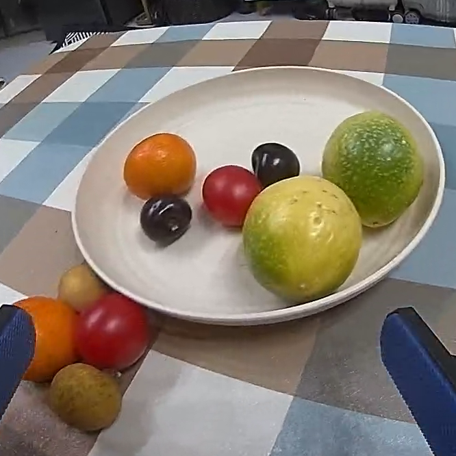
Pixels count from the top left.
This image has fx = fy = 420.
Q: If every pixel's x is replaced by the image width minus x, which side of the small dark fruit at (x=167, y=215) does the yellow fruit at (x=83, y=394) land on, left or right?
A) left B) right
A: B)
Q: Suppose the photo fades out column by column, beginning on the left. Is the yellow fruit at (x=83, y=394) gone before the middle of the picture?
A) yes B) no
A: A)
